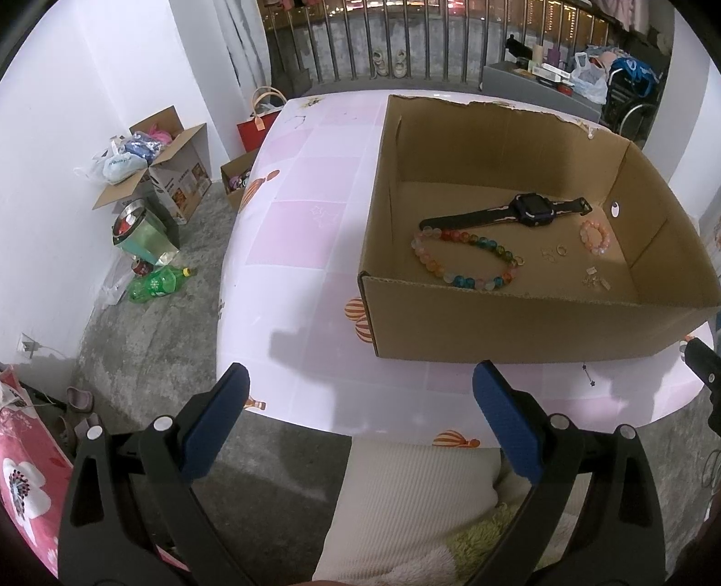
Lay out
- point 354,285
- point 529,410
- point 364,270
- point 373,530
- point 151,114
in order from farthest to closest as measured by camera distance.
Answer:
point 151,114
point 354,285
point 373,530
point 364,270
point 529,410

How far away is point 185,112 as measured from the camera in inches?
33.36

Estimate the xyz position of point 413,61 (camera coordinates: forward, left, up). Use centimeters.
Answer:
(162.9, -41.8, 182.0)

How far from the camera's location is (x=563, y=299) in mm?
102

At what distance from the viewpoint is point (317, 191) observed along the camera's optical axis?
32.5 cm

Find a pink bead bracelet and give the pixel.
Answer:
(597, 235)

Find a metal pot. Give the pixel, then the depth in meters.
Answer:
[132, 226], 0.769 meters

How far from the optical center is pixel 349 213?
0.978 ft

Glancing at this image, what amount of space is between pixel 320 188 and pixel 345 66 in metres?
2.24

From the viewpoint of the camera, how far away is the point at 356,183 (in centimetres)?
32.4

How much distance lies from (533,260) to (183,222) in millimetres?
1313

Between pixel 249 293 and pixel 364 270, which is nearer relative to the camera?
pixel 364 270

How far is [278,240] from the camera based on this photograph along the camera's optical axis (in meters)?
0.29

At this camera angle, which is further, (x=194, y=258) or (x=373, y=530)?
(x=194, y=258)

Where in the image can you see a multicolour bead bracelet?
[465,260]

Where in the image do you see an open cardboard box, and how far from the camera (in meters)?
(519, 326), 0.133 meters

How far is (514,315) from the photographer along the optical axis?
0.402 ft

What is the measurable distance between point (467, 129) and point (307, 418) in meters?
0.31

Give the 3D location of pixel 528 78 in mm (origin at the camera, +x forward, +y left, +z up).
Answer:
(764, -715, 910)

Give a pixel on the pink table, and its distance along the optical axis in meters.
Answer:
[305, 253], 0.277 meters

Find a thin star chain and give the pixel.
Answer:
[588,374]

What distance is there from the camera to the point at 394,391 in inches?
7.93

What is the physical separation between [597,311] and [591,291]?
0.16 meters
